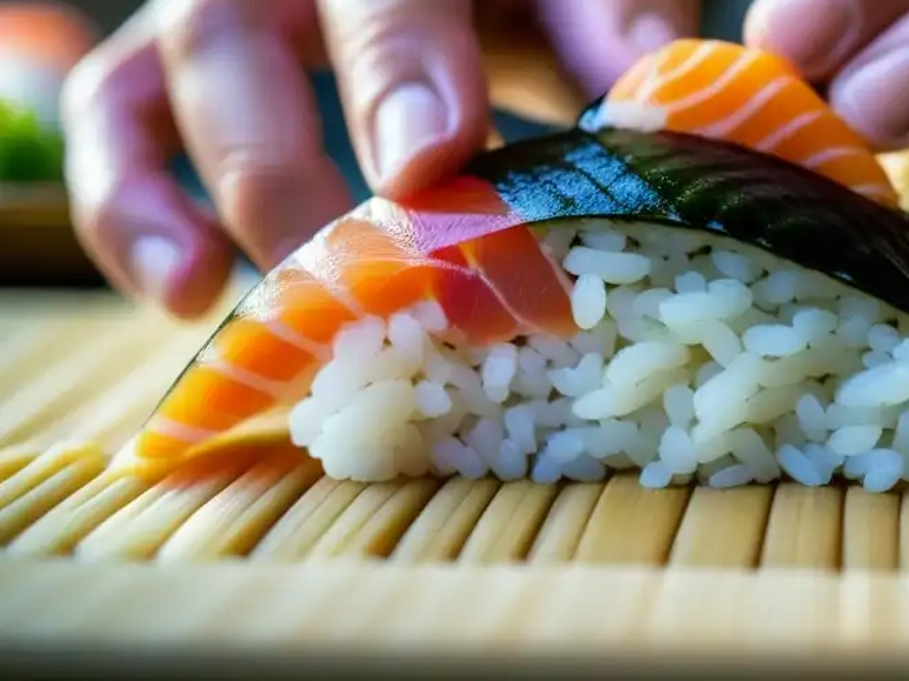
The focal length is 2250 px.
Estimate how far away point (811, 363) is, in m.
0.29
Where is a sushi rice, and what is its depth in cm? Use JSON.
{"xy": [673, 383], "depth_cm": 29.2}
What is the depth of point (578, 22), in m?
0.36
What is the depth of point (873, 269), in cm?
27.9
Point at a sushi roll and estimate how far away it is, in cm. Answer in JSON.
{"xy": [642, 310], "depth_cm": 29.3}
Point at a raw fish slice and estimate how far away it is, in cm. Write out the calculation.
Pixel: (349, 292)
Opposite edges: (128, 450), (527, 229)
Size in the image = sqrt((527 - 128)^2 + (450 - 229)^2) = 456 px
True size: about 5.9 cm
Distance = focal length * true size / size in the image = 2250 * 5.9 / 456 = 29.1 cm
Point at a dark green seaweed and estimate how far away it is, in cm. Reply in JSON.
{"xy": [771, 226], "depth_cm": 28.0}
